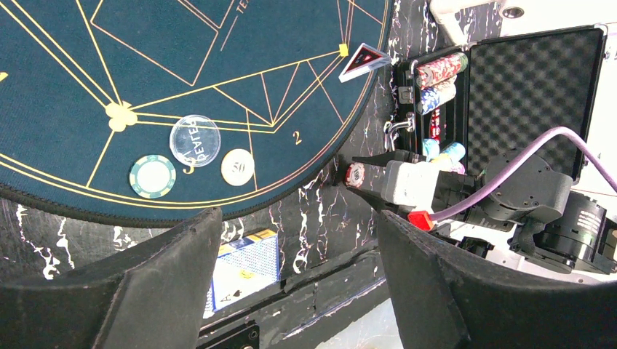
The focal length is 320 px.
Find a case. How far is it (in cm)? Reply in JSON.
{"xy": [525, 83], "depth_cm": 60.0}
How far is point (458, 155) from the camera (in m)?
0.67
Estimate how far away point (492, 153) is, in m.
0.68
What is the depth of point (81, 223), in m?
0.26
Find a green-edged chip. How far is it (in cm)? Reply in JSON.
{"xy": [153, 171], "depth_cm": 28.1}
